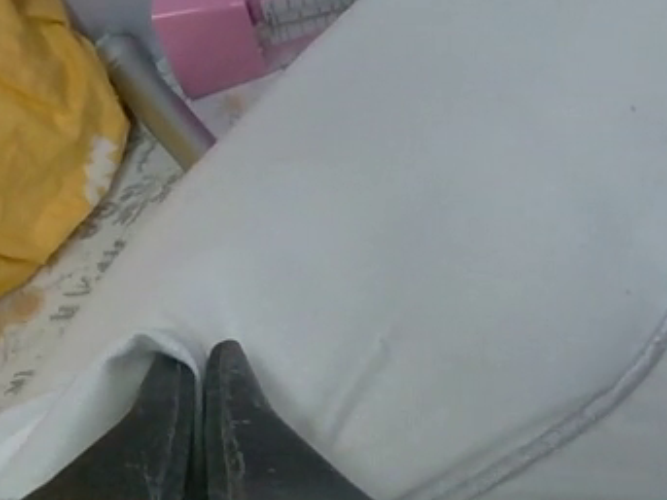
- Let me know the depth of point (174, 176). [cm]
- roughly 60.4 cm
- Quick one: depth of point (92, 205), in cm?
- roughly 59.2 cm
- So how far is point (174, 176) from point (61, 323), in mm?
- roughly 134 mm
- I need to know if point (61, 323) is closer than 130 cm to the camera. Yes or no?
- yes
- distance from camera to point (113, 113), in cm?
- roughly 59.8 cm
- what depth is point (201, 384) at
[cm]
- roughly 12.1 cm
